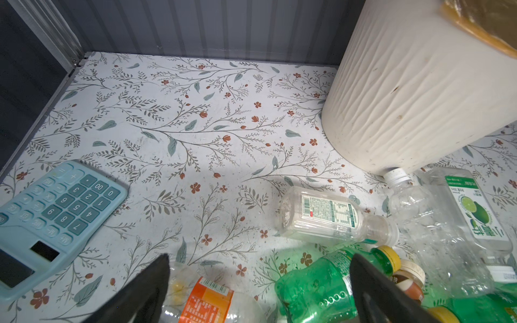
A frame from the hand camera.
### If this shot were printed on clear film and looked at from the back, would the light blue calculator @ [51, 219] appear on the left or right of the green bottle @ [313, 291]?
right

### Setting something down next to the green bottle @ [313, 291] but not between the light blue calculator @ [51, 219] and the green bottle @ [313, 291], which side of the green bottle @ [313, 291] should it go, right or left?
right

